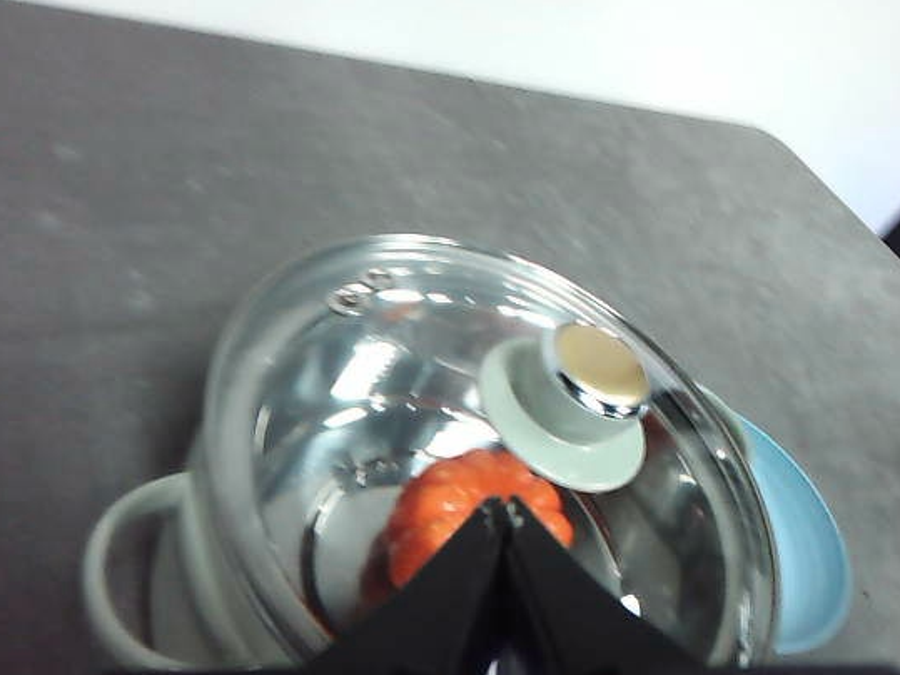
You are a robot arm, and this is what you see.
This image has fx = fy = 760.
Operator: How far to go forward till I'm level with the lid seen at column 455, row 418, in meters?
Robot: About 0.237 m, forward only.
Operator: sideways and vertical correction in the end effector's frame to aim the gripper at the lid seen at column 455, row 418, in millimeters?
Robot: Go 24 mm left and 87 mm down.
